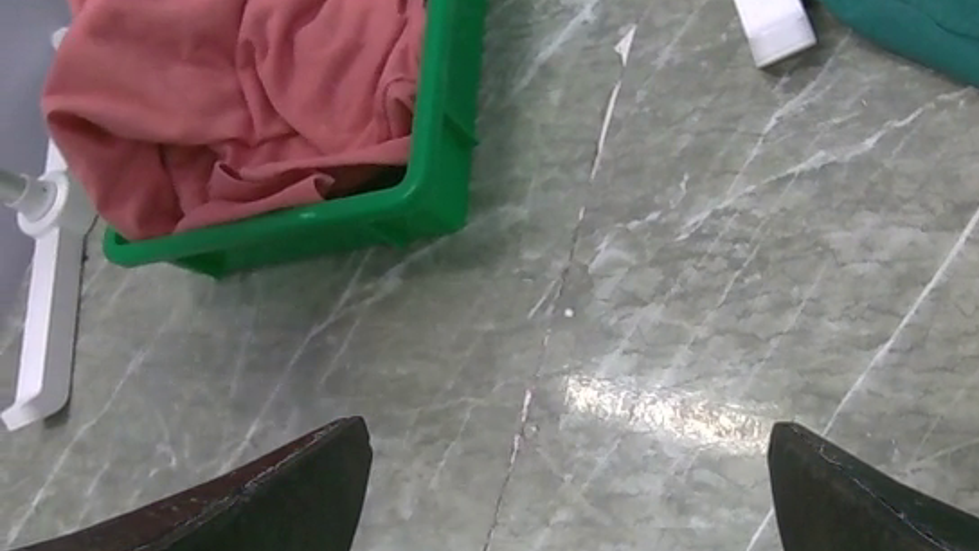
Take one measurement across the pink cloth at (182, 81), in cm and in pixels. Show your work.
Physical size ≈ 20.7 cm
Edges: (47, 81), (414, 81)
Apparent size = 414 - 47 = 367 px
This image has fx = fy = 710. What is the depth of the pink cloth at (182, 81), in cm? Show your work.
Distance from the camera = focal length * physical size / apparent size = 710 * 20.7 / 367 = 40.0 cm
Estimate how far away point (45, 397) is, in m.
0.502
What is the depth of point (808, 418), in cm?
30.5
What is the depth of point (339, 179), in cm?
38.9
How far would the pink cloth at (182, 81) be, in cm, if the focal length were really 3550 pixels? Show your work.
Distance from the camera = focal length * physical size / apparent size = 3550 * 20.7 / 367 = 200.2 cm
